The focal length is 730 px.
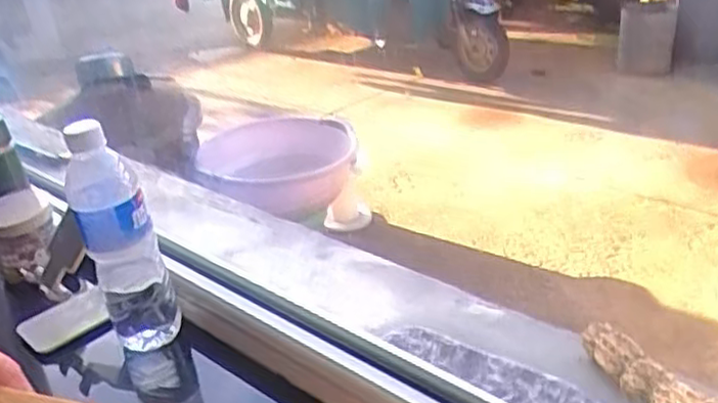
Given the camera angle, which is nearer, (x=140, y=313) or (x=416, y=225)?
(x=140, y=313)

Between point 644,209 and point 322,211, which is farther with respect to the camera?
point 644,209

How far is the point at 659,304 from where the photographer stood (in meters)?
2.035

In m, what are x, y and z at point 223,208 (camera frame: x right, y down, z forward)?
(-0.178, 0.009, 0.958)

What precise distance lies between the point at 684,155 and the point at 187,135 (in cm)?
180.4

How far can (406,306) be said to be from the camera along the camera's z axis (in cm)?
74.1

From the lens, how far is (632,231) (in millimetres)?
2253

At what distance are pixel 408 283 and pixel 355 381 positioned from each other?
0.660 ft

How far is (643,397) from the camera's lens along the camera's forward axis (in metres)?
0.554

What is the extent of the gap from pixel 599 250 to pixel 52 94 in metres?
1.843

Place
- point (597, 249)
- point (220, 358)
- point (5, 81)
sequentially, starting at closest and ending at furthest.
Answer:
point (220, 358)
point (5, 81)
point (597, 249)

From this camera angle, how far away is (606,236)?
223.6 cm

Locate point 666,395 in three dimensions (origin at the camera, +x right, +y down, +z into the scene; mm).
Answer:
(225, 142, 534)

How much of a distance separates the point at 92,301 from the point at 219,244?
6.55 inches

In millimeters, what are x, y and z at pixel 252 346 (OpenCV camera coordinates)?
(-97, 132, 665)

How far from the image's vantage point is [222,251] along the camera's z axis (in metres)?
0.874

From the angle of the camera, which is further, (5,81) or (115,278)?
(5,81)

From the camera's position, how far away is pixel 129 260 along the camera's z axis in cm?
69.1

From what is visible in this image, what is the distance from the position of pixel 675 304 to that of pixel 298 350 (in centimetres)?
173.4

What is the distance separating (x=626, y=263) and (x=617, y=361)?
1.694 metres

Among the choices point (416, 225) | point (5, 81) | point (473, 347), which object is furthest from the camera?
point (416, 225)

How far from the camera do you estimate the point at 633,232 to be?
7.342 feet

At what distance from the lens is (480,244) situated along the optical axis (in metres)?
2.277
